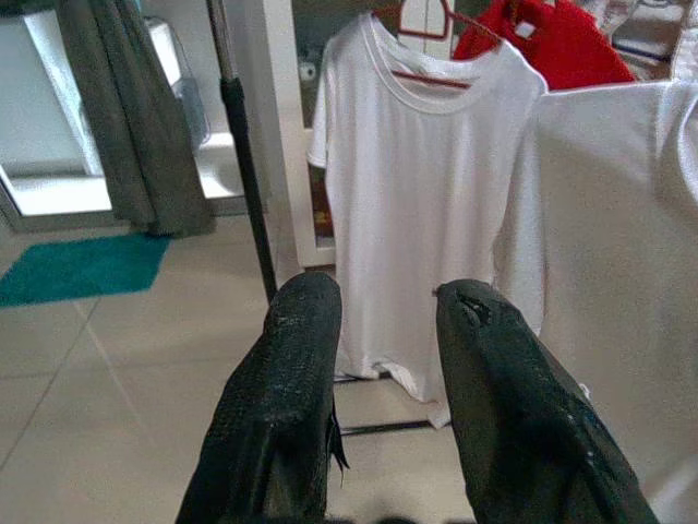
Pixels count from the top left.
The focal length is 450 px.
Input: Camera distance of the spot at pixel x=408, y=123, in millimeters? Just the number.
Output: 619
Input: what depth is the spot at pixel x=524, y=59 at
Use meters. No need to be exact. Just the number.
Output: 0.49
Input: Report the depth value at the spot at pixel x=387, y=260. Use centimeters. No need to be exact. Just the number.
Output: 83
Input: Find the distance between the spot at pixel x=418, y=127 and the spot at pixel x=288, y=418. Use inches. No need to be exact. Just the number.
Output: 24
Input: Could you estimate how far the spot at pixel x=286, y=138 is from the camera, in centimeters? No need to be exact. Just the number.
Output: 106
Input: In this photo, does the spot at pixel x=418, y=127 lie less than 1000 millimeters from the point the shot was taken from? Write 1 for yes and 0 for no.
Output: 1
